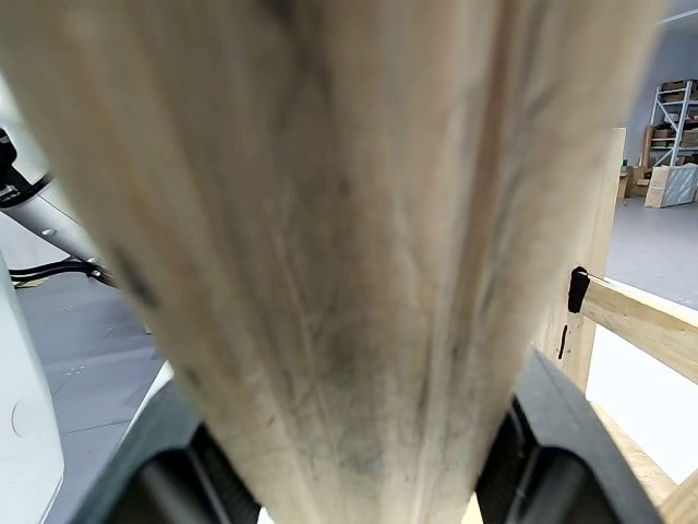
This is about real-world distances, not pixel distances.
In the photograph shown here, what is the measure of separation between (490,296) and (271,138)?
0.038 metres

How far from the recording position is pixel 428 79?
0.129 feet

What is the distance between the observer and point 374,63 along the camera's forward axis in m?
0.038

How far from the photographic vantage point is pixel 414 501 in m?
0.067

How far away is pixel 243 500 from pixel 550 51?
0.087m

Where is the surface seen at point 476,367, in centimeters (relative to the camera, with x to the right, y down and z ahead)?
(2.0, 1.5, 5.5)

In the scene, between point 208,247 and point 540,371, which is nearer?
point 208,247

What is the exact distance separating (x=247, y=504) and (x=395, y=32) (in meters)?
0.082

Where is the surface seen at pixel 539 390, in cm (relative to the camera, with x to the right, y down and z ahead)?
(3.4, 2.1, 6.2)

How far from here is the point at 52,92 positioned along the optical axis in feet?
0.120

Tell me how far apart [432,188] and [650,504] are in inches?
2.10

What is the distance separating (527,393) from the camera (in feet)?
0.202

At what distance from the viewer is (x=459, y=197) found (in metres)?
0.045

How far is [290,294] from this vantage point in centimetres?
4.9

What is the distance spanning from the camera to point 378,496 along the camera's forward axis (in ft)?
0.219

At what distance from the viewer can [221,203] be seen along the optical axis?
43 millimetres

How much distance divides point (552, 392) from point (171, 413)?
7.0cm

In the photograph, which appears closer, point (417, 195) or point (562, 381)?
point (417, 195)

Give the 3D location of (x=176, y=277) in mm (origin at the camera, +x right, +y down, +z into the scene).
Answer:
(-26, 0, 47)
